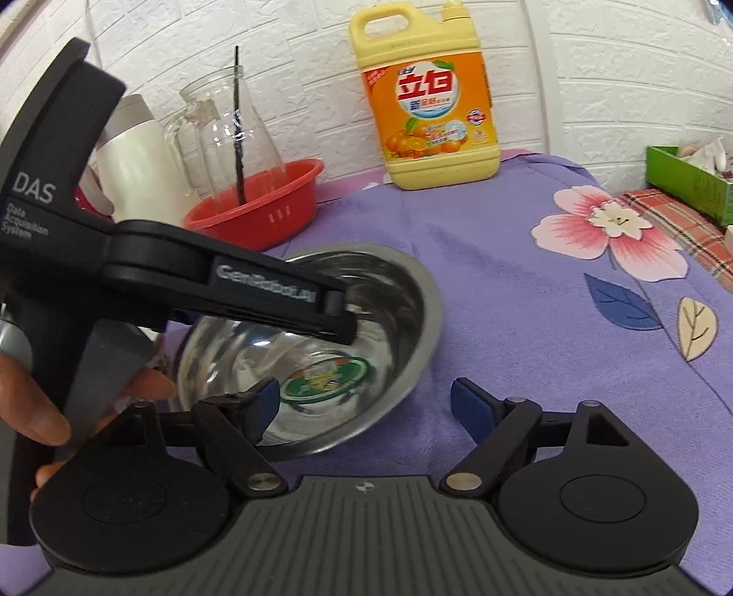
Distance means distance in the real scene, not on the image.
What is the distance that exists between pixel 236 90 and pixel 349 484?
1.275 feet

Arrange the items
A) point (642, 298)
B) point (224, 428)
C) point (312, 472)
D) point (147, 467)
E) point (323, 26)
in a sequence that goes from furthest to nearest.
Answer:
1. point (323, 26)
2. point (642, 298)
3. point (312, 472)
4. point (224, 428)
5. point (147, 467)

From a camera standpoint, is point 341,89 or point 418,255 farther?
point 341,89

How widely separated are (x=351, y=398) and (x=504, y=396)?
0.07m

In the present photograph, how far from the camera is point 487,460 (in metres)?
0.06

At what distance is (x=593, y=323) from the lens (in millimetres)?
165

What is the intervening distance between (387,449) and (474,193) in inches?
11.67

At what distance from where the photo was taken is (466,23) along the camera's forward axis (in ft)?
0.90

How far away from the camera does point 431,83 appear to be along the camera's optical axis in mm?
314

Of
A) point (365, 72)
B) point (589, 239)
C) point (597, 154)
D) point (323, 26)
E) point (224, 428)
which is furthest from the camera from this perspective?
point (597, 154)

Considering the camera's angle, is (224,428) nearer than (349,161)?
Yes

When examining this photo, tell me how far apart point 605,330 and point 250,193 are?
1.217ft

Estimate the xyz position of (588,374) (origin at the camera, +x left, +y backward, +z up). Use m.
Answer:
(-0.111, -0.142, -0.038)

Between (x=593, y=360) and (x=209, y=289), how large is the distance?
0.586 feet

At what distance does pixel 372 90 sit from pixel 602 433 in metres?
0.38

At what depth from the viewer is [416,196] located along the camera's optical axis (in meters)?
0.38

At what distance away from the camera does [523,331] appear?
7.05 inches

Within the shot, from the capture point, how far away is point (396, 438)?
0.490ft

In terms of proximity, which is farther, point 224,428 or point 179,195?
point 179,195

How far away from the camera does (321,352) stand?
0.613 ft

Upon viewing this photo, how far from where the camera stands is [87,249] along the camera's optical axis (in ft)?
0.28

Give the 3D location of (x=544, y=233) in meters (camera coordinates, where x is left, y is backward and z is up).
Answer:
(-0.148, -0.252, 0.054)

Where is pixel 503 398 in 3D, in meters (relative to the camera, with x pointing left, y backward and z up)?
(-0.066, -0.150, -0.048)
